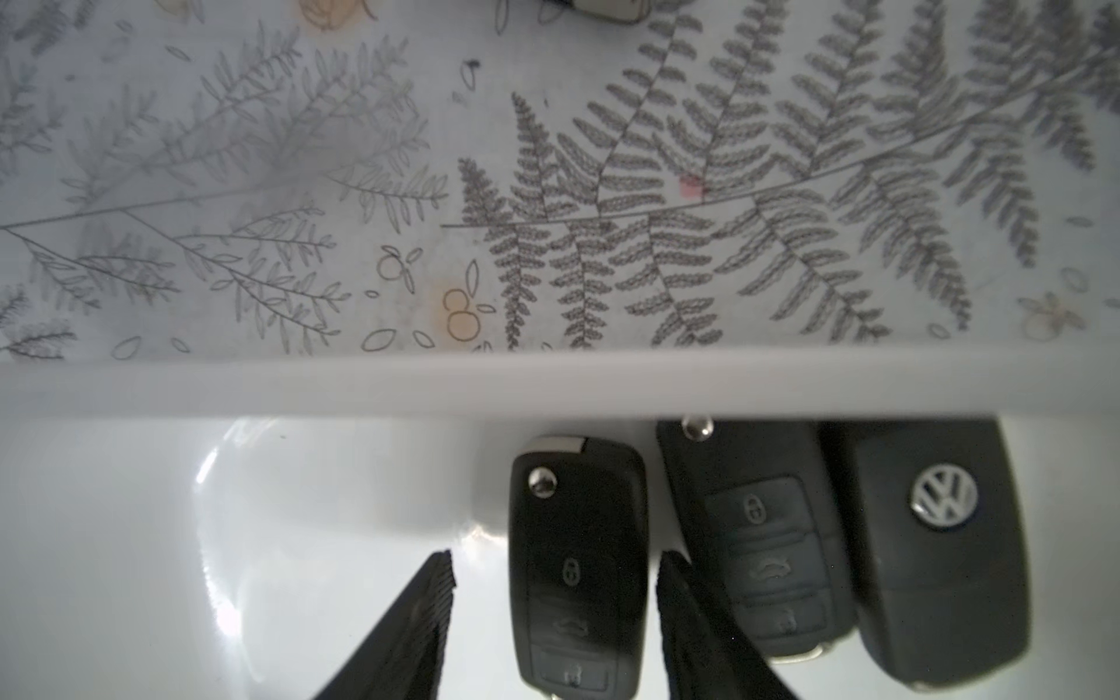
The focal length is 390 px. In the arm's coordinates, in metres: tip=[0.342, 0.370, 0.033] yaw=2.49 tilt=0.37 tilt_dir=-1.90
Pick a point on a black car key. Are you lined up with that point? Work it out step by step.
Black car key: at (577, 485)
Going straight down, the gripper lands at: (556, 574)
Offset right in the picture ~ 0.004 m
Offset up in the picture ~ 0.022 m
Picture right, in the arm's axes = (cos(yaw), sin(yaw)) = (cos(2.49), sin(2.49)) = (-0.795, 0.606)
Picture up, in the arm's axes = (-sin(yaw), cos(yaw)) = (-0.606, -0.795)
Move = offset right * picture right + offset up * picture up = 0.004 * (-0.795, 0.606) + 0.022 * (-0.606, -0.795) = (-0.017, -0.015) m
New position = tip + move = (0.342, 0.370) + (-0.017, -0.015) = (0.325, 0.355) m
Distance to move = sqrt((-0.017)**2 + (-0.015)**2) = 0.023 m
Lined up (within 0.02 m)? 0.023 >= 0.02, so no
